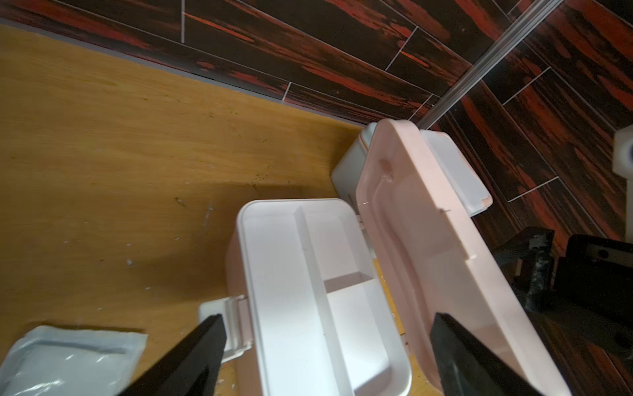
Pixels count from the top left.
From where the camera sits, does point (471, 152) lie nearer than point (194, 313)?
no
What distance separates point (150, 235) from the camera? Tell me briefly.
It's 11.6 inches away.
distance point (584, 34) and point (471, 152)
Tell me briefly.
Just about 11.9 inches.
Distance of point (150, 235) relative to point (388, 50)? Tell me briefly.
roughly 23.6 inches
